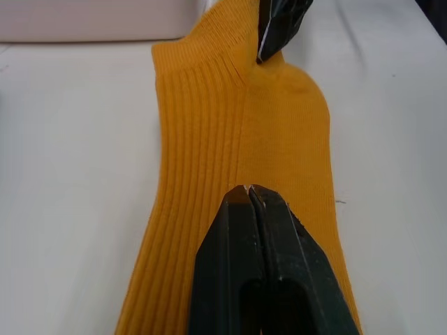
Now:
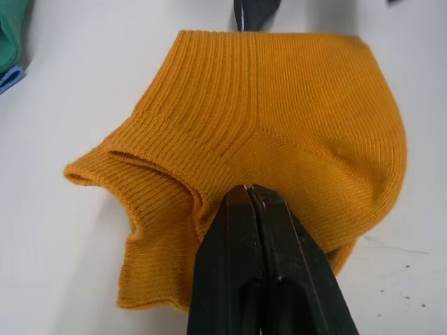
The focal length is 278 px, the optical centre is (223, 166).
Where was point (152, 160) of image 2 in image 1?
moved
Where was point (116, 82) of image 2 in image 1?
[68, 246]
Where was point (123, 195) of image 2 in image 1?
moved
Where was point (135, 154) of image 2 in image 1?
moved
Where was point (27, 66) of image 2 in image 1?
out of view
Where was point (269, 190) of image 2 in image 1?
on the gripper
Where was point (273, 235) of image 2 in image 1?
on the gripper
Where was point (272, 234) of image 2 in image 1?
on the gripper
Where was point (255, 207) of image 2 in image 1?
on the gripper
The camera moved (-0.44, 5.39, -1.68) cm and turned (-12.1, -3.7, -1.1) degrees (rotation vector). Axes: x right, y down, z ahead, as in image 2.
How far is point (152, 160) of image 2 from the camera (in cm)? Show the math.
Match in image 1: it moved, so can't triangulate
Depth by eye: about 8.4 cm
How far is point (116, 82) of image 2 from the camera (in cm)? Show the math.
Match in image 1: (68, 246)
Lens distortion: small
Corrected for the turn = (68, 246) rotated by (12.1, 3.7, 1.1) degrees = (95, 181)
Shift in y = 181 - 82 = 99 px
Pixels from centre = 181 - 166 = 15 px
Depth = (focal length * move down - pixels from centre * move ahead) / shift = (278 * 5.39 - 15 * (-1.68)) / 99 = (1498.42 - (-25.2)) / 99 = 1523.62 / 99 = 15.4 cm
